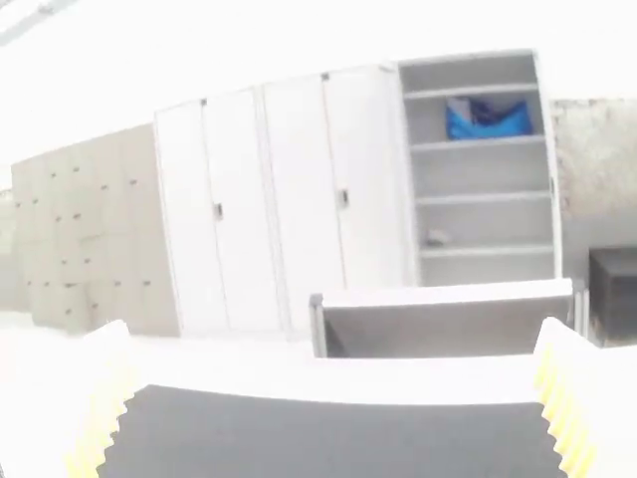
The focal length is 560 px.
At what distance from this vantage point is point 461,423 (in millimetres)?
807

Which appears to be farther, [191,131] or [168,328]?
[168,328]

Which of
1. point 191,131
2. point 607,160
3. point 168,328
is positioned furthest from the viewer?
point 168,328

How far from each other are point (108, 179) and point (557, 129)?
3827 millimetres

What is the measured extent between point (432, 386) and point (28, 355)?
4.193 meters

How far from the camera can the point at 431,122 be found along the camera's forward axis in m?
3.889

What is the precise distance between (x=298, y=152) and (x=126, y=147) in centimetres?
167.0

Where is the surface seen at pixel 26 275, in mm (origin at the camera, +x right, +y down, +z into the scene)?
(-3341, 291, 5289)

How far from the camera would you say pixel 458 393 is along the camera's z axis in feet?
3.106

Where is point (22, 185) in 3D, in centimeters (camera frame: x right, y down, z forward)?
(-330.4, -69.3, 510.1)

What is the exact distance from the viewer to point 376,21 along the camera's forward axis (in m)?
3.875

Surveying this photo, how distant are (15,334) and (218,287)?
2495 mm

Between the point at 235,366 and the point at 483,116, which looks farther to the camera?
the point at 483,116

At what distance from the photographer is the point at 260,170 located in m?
4.035

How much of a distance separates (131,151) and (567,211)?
3.628 metres

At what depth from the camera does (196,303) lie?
4.456 meters

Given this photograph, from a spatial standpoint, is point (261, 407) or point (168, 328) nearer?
point (261, 407)

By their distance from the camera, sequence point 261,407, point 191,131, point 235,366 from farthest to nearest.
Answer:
point 191,131 > point 235,366 > point 261,407

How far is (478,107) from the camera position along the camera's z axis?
365.5 centimetres

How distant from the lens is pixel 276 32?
413.6 cm

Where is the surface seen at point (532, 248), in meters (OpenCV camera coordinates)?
(1.433, -0.006, 3.570)

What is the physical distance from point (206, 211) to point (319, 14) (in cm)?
181.5

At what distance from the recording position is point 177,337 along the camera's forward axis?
4.622 metres
